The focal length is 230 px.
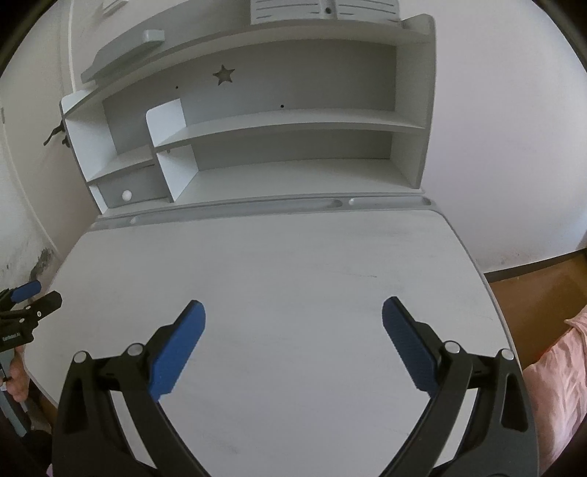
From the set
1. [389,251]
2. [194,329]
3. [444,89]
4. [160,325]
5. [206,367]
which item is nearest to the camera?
[194,329]

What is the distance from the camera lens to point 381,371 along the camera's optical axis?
166 millimetres

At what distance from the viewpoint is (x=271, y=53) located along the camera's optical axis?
334 mm

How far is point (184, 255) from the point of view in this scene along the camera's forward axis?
0.963 ft

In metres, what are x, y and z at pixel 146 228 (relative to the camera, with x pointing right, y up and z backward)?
(-0.278, 0.023, -0.354)

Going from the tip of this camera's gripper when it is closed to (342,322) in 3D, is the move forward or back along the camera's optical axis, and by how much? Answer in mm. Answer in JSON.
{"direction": "forward", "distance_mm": 79}

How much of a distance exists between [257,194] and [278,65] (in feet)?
0.905

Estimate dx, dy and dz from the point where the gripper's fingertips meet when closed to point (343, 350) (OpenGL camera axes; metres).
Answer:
(0.043, -0.065, -0.057)

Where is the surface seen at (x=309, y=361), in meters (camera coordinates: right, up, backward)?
(0.013, -0.109, -0.182)

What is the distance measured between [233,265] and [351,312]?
153 mm

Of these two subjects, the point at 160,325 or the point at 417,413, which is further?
the point at 160,325

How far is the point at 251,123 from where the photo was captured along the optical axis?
0.342 metres

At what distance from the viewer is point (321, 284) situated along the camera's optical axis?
245 millimetres

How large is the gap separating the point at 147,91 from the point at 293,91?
0.351 metres

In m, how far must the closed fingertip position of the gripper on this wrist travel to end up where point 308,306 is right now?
0.102

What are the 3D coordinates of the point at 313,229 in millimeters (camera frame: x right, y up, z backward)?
(25, 16, -315)

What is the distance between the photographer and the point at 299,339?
0.654ft

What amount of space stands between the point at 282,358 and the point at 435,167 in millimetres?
633

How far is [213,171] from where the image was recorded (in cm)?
49.9

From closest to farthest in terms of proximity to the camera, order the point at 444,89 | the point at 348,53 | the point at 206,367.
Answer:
the point at 206,367, the point at 348,53, the point at 444,89

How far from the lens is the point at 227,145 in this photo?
471 mm

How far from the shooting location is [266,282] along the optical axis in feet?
0.829

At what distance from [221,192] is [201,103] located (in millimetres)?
218

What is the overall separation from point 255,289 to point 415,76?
1.419ft

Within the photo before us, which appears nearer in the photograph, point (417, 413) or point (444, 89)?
point (417, 413)

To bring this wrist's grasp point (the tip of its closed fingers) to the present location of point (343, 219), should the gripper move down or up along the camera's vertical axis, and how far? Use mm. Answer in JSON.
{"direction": "up", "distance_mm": 67}

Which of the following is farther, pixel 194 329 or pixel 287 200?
pixel 287 200
